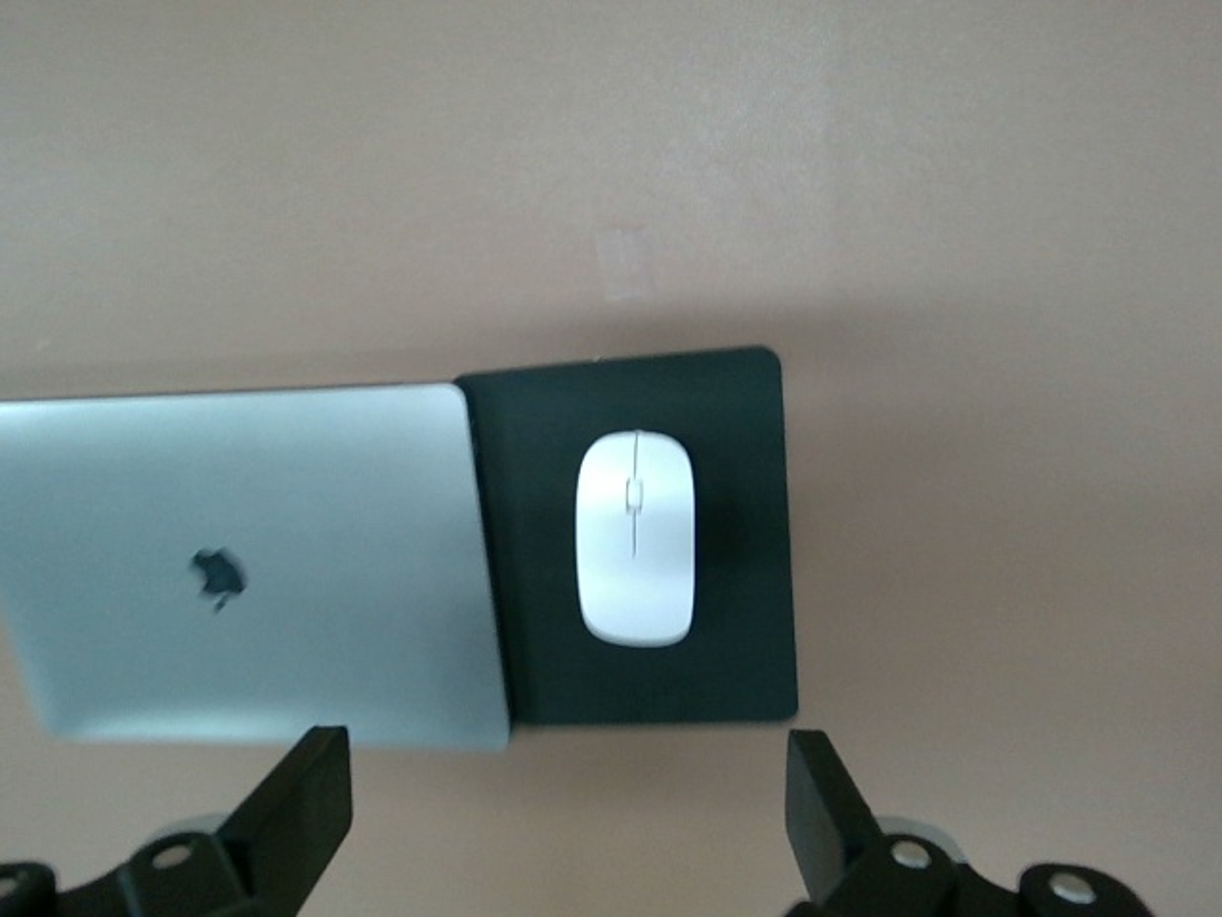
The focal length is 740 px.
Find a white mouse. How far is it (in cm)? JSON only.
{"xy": [634, 478], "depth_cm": 35.7}
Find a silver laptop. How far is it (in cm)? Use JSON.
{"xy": [249, 564], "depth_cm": 39.7}
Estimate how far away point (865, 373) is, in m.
0.343
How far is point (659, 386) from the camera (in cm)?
35.5
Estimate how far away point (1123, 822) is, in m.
0.398
